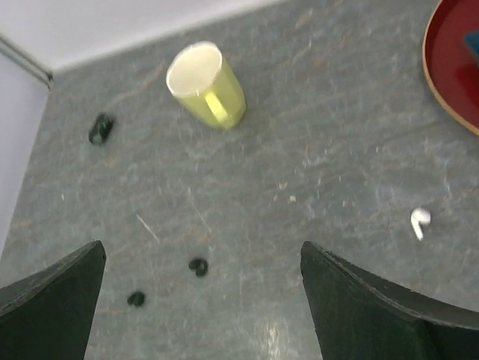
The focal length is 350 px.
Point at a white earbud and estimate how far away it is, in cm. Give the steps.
Location: (421, 215)
Opposite edges: (414, 232), (424, 209)
Size in pixels = sqrt((424 - 414)**2 + (232 - 209)**2) = 25 px
True size ~ 2.7 cm
Depth = focal length * true size / size in pixels = 350 * 2.7 / 25 = 37.8 cm
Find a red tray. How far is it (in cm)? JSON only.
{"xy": [459, 84], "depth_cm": 39.2}
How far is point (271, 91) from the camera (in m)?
0.521
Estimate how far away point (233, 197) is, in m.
0.493
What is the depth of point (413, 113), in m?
0.412
